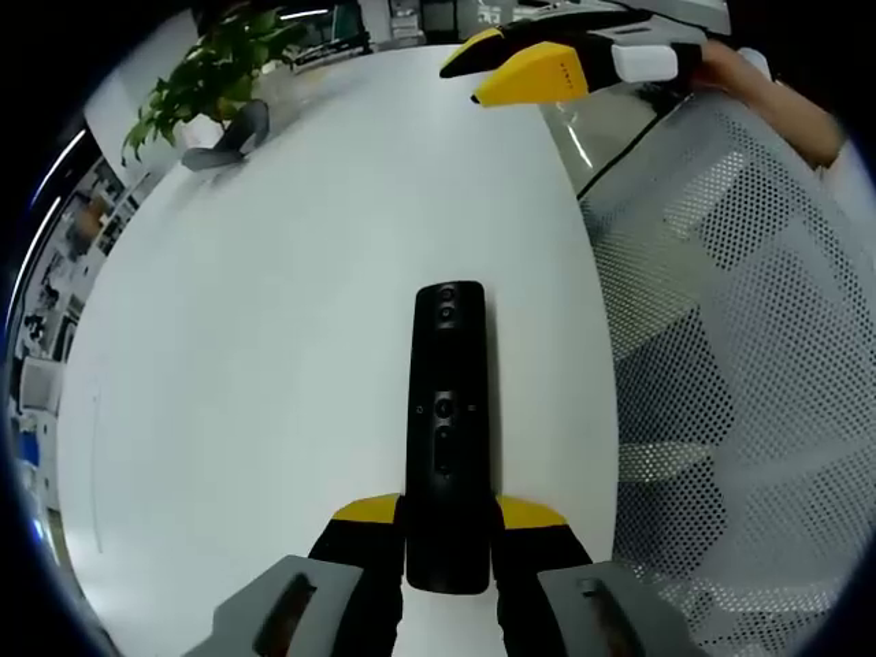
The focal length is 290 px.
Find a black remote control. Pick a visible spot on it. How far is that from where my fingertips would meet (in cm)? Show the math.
Where the fingertips would meet: at (448, 464), depth: about 12.4 cm
Black remote control: at (448, 493), depth: about 10.7 cm
Ahead = object depth - fingertip depth = 10.7 - 12.4 = -1.7 cm
Right of the fingertips: about 0.0 cm
Down from the fingertips: about 0.6 cm
Straight-line distance = sqrt(ahead^2 + right^2 + down^2) = sqrt((-1.7)^2 + 0.0^2 + 0.6^2) = 1.8 cm
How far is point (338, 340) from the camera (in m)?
0.160
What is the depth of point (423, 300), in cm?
14.3
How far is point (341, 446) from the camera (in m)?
0.137
